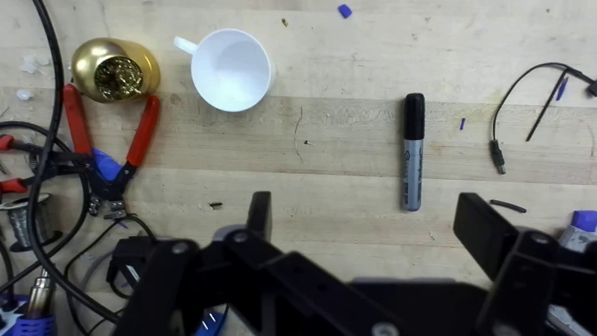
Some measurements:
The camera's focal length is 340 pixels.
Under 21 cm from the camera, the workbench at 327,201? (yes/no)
No
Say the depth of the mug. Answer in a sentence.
The camera's distance to the mug comes out to 31.7 cm.
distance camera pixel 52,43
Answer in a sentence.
Measured from the camera, pixel 52,43 is 37.1 cm away.
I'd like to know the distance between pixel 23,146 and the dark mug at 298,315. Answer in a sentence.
There isn't a dark mug in this view.
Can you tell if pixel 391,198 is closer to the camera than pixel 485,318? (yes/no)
No
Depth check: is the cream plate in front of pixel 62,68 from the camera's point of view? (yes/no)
I don't see any cream plate in this image.
